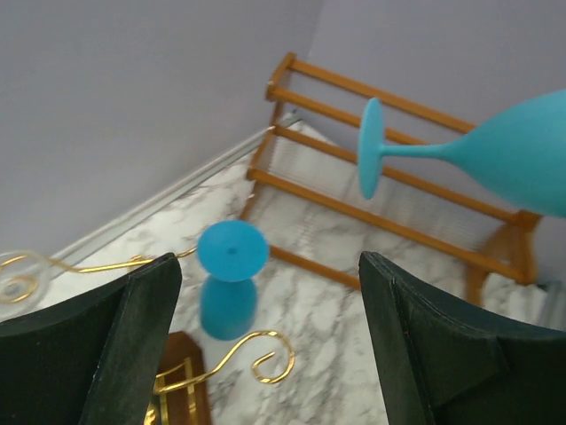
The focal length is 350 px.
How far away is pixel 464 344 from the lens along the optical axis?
63 mm

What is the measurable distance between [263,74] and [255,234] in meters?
0.493

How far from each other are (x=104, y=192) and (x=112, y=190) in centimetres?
1.6

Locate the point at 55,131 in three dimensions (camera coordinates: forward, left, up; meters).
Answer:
(0.467, 0.306, 0.108)

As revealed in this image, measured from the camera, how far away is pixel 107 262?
605 millimetres

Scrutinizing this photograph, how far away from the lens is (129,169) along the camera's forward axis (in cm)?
61.9

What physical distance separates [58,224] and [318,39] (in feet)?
2.214

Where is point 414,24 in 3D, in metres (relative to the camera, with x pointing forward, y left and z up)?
(0.681, -0.260, 0.371)

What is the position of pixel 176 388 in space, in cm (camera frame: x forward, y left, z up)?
(49.1, 15.3, -25.1)

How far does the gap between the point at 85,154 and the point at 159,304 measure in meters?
0.493

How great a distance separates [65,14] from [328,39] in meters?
0.572

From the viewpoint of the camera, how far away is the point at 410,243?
2.468 feet

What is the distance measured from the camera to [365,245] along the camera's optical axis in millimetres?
727

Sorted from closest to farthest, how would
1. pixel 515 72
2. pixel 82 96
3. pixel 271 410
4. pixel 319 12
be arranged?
pixel 82 96
pixel 271 410
pixel 515 72
pixel 319 12

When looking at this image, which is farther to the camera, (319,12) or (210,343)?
(319,12)

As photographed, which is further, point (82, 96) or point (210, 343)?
point (210, 343)

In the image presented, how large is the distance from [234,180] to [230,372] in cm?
39.5

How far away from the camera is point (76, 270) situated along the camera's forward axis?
0.581m

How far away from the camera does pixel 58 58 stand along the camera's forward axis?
415mm

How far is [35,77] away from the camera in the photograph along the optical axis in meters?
0.407

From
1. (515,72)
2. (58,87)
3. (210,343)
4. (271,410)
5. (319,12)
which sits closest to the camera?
(58,87)

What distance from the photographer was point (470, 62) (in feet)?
2.167
